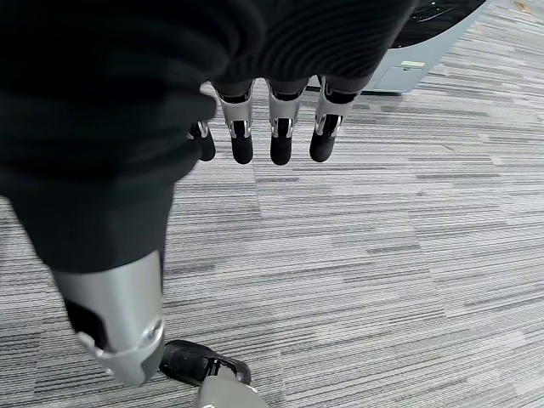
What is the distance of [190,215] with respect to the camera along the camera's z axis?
2.109ft

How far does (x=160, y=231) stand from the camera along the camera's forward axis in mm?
75

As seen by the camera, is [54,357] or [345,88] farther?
[54,357]

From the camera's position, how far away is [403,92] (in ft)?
3.17

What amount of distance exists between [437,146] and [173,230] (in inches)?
35.24

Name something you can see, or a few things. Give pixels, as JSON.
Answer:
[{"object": "floor", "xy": [382, 255]}]

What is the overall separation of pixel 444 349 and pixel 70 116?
835mm

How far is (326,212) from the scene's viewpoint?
726mm

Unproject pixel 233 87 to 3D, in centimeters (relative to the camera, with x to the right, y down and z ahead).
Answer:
(-1.1, -5.5, 11.4)

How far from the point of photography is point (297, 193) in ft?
2.40

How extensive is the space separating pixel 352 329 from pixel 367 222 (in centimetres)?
28.5

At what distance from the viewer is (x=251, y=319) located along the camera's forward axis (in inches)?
23.00

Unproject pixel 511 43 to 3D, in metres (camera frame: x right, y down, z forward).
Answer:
(1.267, -0.872, 1.324)

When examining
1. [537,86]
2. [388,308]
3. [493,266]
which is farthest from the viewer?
[537,86]

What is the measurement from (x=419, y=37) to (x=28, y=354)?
45.72 inches

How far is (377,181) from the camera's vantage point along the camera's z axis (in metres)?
0.80

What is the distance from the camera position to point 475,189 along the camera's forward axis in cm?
86.8

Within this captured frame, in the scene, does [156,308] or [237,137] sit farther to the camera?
[237,137]
